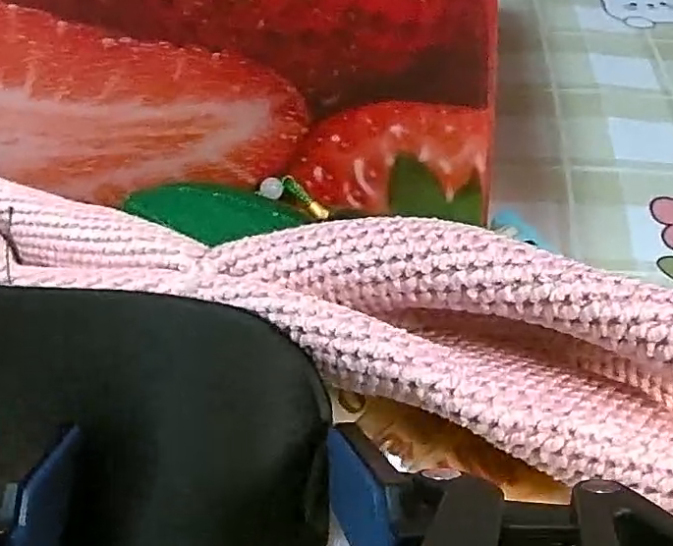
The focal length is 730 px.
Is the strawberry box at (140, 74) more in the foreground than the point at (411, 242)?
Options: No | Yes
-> No
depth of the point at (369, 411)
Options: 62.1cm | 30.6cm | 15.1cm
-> 15.1cm
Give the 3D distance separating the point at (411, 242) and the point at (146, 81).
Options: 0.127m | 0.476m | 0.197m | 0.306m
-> 0.127m
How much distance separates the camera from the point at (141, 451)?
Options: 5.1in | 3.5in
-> 5.1in
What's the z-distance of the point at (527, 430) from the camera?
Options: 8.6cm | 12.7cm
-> 12.7cm
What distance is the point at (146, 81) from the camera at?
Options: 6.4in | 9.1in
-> 9.1in
